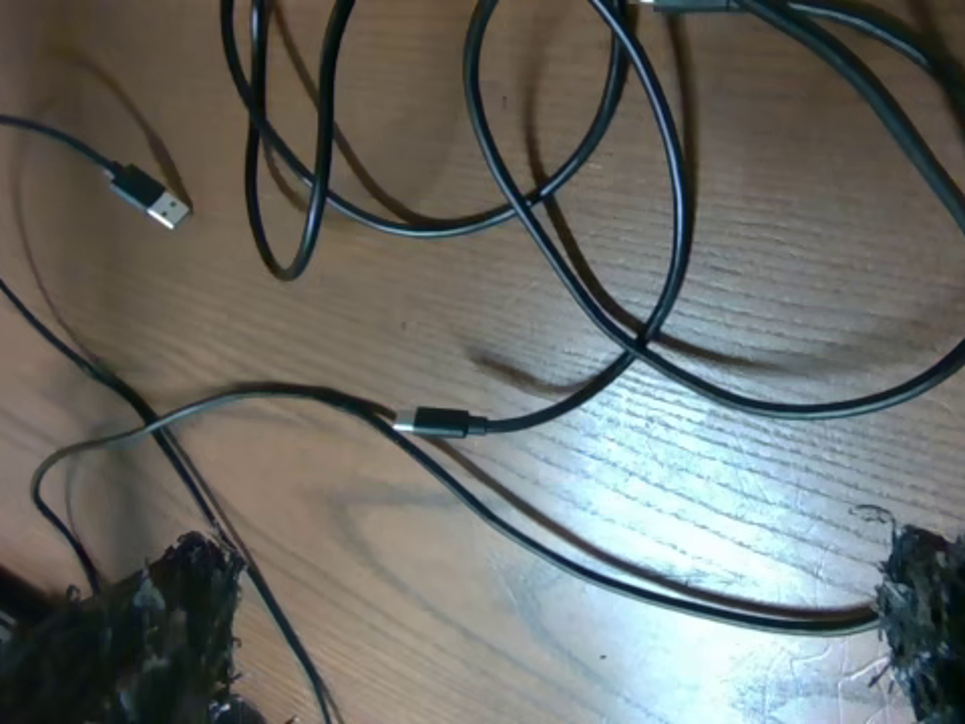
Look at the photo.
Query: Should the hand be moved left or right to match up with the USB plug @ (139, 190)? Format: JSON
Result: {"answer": "left"}
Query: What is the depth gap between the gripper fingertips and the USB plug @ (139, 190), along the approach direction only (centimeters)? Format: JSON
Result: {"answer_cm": 21.3}
